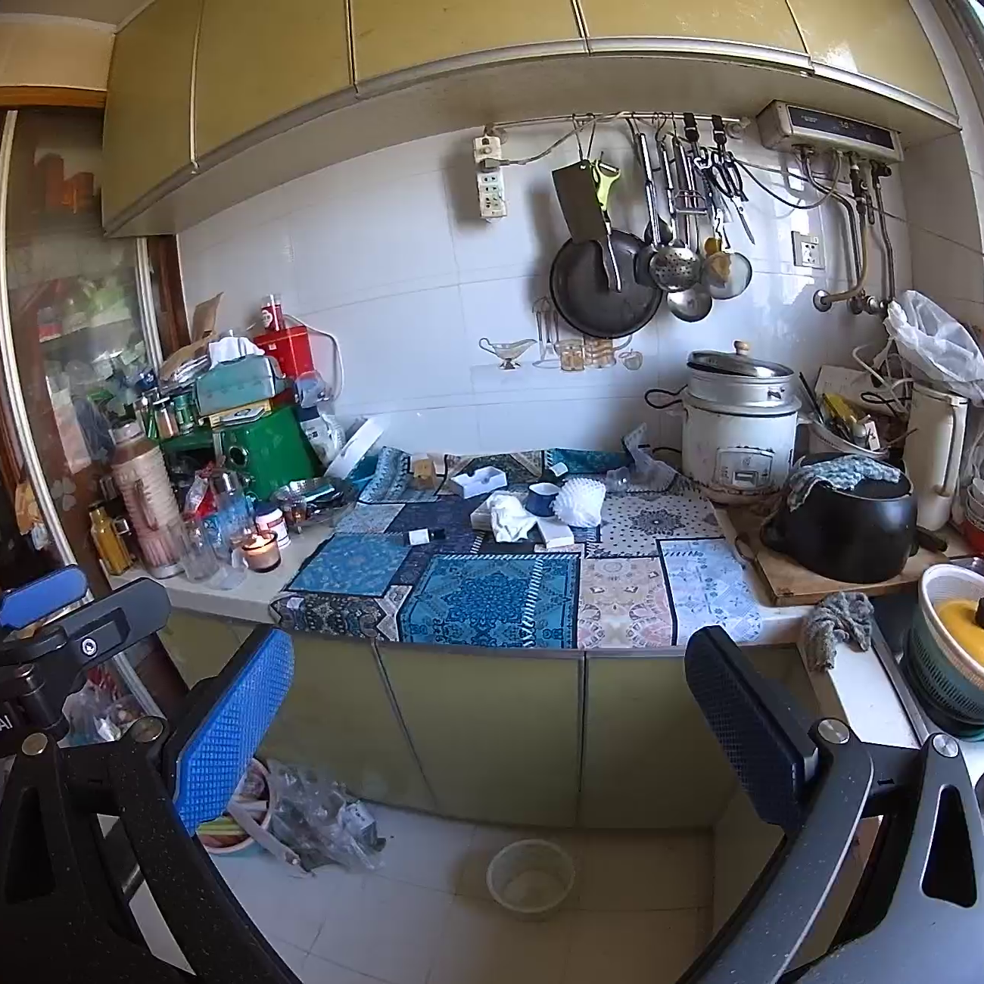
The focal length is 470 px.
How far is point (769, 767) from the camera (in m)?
0.065
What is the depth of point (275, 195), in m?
0.925
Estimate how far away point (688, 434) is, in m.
0.835
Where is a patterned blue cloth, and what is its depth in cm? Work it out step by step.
Location: (471, 599)
Edge pixels: (409, 597), (576, 601)
Size in the image = sqrt((576 - 409)**2 + (601 - 597)**2) = 167 px
True size ~ 24.7 cm
Depth = focal length * true size / size in the image = 470 * 24.7 / 167 = 69.5 cm
